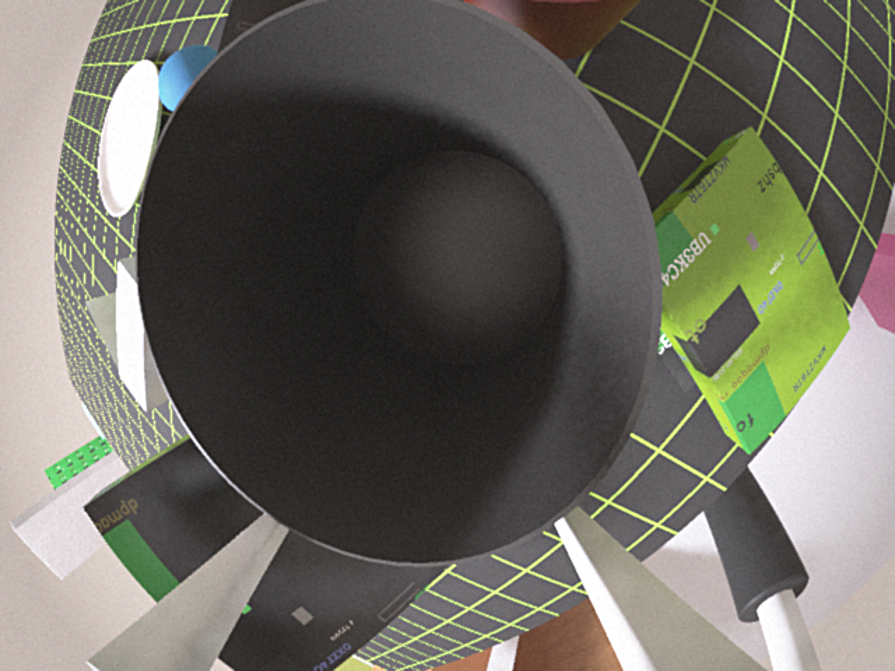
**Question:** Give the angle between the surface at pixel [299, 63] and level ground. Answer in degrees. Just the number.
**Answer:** 89

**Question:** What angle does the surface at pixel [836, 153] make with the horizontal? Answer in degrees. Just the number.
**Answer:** 0

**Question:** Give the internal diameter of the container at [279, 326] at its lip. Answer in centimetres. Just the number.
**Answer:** 13.2

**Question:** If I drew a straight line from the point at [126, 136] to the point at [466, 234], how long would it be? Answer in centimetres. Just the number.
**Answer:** 41.7

